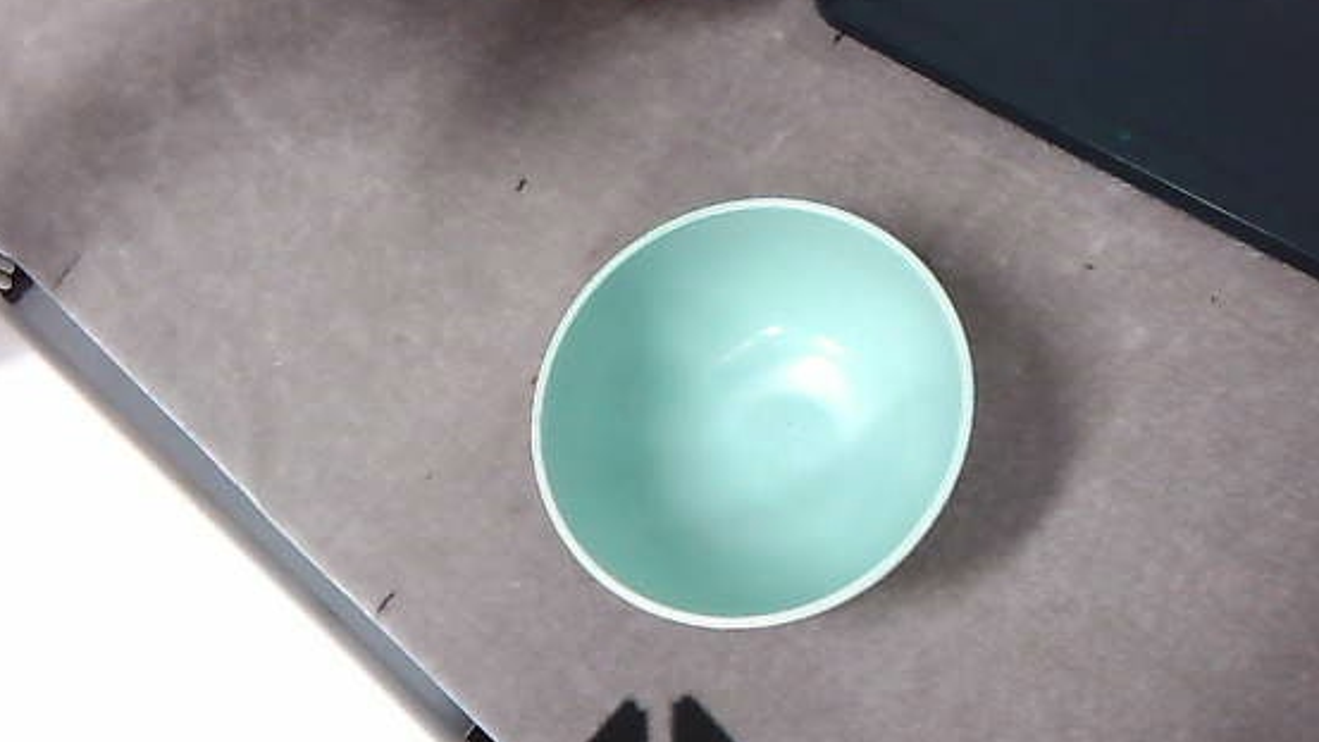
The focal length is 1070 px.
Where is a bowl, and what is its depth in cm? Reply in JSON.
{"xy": [754, 394], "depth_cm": 34.2}
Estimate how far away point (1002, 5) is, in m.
0.346
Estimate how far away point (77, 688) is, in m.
0.398
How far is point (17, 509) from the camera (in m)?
0.431
